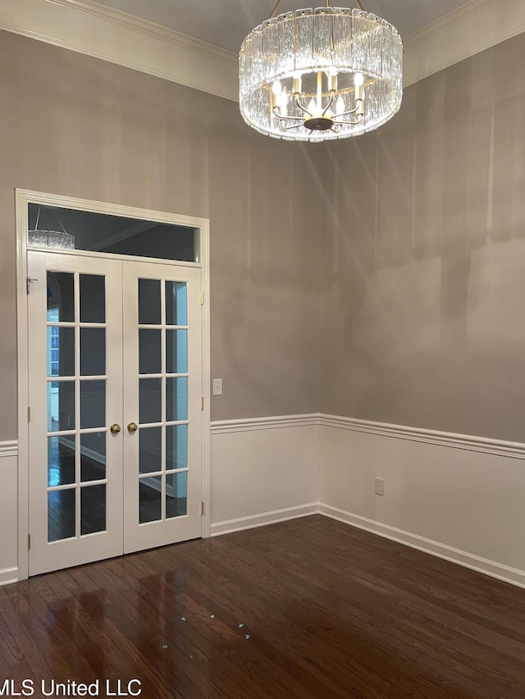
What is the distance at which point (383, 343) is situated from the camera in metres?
4.33

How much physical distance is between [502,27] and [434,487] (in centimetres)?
300

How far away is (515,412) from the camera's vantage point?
3468mm

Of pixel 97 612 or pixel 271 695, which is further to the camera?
pixel 97 612

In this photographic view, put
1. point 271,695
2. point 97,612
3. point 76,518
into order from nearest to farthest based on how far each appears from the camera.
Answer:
point 271,695, point 97,612, point 76,518

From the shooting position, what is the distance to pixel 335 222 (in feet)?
15.6

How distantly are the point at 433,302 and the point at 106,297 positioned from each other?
2.24m

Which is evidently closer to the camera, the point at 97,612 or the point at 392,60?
the point at 392,60

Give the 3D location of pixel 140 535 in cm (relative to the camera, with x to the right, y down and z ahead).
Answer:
(-85, 130, 396)

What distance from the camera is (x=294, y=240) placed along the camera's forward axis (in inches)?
187

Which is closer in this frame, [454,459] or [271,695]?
[271,695]

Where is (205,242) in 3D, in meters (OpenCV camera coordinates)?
(-0.43, -0.79, 4.24)

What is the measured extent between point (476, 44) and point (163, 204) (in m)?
2.32

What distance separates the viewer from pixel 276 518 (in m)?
4.62

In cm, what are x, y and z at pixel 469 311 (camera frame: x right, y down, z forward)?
(136, -25, 372)

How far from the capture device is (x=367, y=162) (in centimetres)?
447

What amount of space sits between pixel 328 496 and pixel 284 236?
222 cm

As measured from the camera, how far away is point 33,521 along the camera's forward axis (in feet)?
11.6

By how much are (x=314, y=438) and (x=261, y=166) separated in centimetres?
230

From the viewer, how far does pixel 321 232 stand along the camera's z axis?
16.0ft

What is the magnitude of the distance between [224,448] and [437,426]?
5.19 feet

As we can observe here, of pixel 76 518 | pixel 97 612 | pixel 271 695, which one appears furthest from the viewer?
pixel 76 518

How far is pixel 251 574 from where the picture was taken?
3581 millimetres
